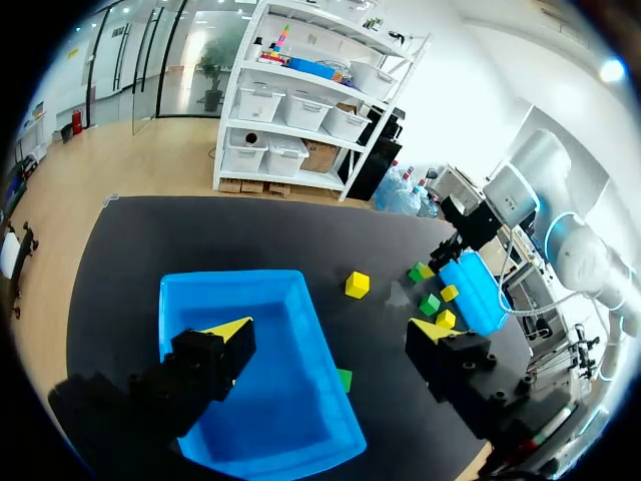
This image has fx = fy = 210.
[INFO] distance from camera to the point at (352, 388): 24.0 centimetres
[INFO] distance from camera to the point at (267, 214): 39.9 centimetres
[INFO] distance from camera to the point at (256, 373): 21.0 centimetres
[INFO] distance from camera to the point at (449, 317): 36.8 centimetres
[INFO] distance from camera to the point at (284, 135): 150.4 centimetres
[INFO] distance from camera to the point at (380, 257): 44.9 centimetres
